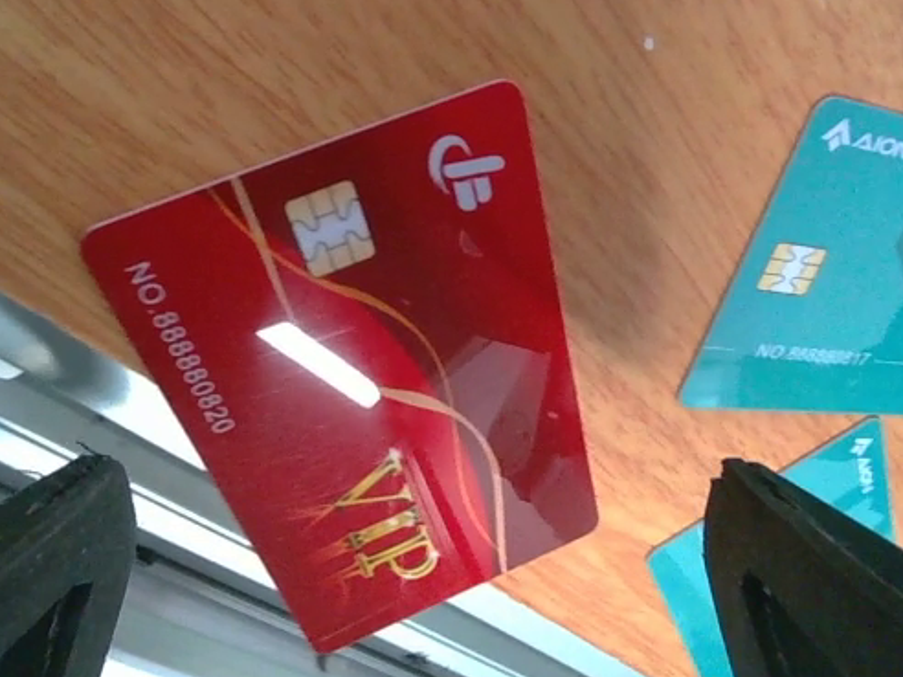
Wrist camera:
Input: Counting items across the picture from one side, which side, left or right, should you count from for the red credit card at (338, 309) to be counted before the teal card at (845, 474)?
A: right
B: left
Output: B
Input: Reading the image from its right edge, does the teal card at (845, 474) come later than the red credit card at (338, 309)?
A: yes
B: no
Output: B
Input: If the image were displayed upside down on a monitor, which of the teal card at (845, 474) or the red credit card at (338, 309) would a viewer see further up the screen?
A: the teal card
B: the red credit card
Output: A
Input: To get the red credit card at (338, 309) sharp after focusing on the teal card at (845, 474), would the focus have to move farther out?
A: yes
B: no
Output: B
